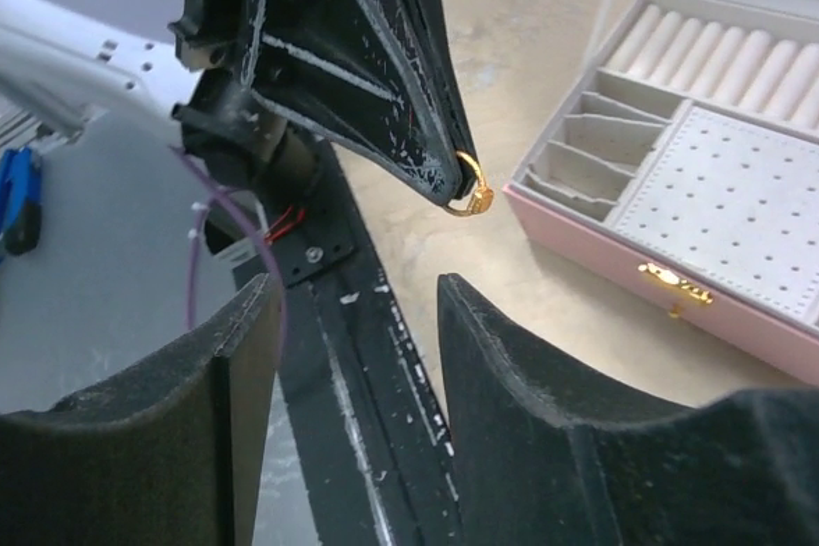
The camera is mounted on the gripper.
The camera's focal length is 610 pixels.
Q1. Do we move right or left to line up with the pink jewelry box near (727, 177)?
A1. right

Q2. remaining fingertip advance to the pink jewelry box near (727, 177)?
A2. 14.4 centimetres

